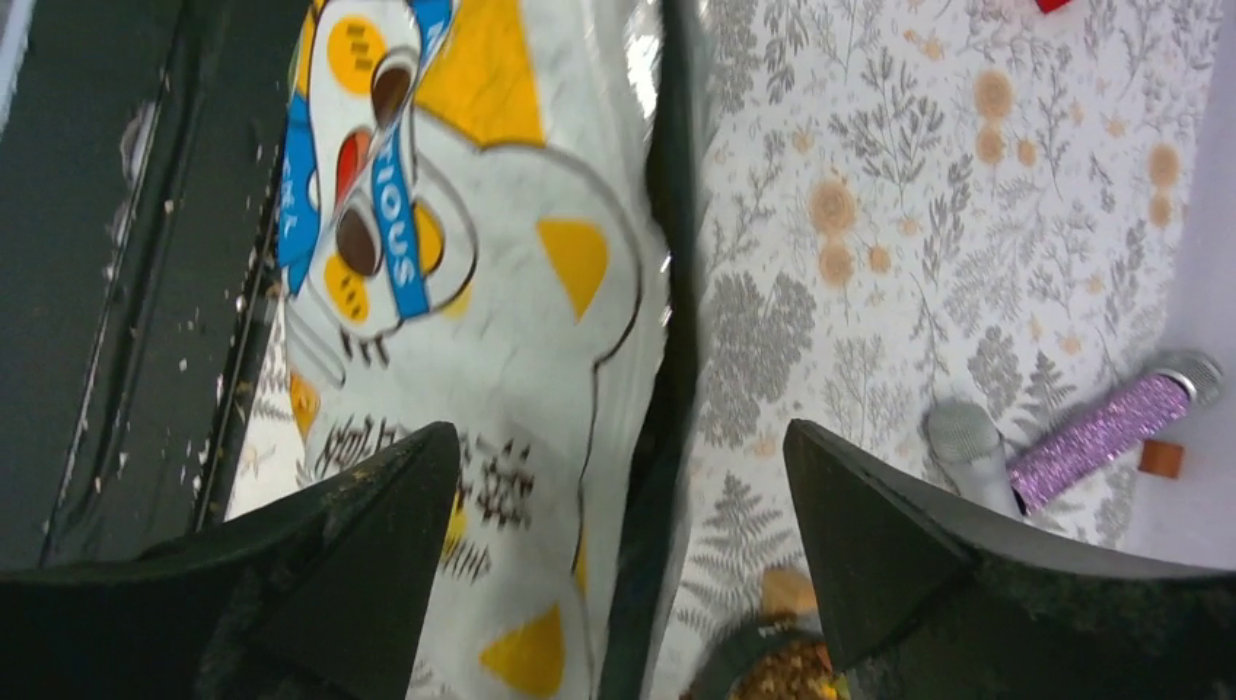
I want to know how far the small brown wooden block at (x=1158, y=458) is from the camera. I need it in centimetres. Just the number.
55.4
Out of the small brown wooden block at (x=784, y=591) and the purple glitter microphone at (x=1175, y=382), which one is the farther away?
purple glitter microphone
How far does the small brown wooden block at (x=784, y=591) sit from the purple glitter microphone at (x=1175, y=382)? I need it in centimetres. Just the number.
38.9
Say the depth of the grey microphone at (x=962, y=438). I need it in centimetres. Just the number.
45.3
